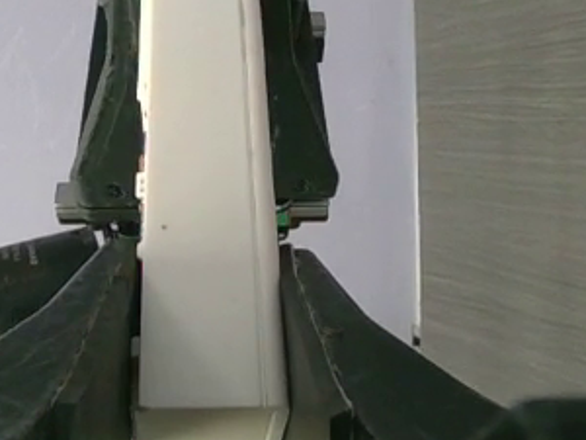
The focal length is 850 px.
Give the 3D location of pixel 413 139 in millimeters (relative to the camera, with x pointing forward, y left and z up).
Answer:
(733, -101, 70)

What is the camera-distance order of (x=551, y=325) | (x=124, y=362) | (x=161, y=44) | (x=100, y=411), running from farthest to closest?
(x=551, y=325) > (x=161, y=44) > (x=124, y=362) > (x=100, y=411)

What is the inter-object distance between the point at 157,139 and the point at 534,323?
45.5 cm

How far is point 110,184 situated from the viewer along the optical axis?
219mm

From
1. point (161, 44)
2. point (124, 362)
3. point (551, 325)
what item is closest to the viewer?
point (124, 362)

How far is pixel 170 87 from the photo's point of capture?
0.14 metres

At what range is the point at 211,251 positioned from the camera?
0.13 metres

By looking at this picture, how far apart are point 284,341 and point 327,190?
0.11m

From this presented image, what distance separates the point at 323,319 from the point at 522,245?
47.2cm

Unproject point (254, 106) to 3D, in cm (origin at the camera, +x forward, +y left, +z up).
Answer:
(14.4, 0.7, 2.0)

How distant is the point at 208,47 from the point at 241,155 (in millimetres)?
24

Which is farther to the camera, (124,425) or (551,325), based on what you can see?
(551,325)

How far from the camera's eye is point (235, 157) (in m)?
0.14

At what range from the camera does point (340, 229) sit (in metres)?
0.75

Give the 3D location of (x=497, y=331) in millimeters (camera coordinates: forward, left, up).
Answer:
(594, -137, -75)

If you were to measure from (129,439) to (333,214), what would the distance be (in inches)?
24.96

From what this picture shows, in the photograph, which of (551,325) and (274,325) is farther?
(551,325)

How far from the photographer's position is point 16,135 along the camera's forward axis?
656mm

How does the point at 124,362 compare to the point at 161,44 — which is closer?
the point at 124,362

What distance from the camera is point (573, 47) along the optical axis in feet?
1.63

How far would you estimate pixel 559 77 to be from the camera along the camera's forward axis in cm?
51.2

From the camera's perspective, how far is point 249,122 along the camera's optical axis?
0.465 feet
